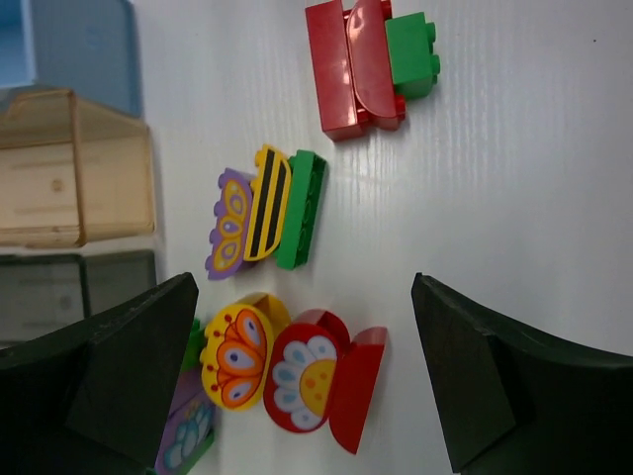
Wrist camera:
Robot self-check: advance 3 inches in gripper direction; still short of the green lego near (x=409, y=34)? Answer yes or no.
Yes

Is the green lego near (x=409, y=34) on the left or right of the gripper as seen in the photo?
Right

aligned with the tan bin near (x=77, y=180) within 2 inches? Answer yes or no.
No

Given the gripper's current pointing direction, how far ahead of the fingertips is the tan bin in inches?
Approximately 2.7 inches

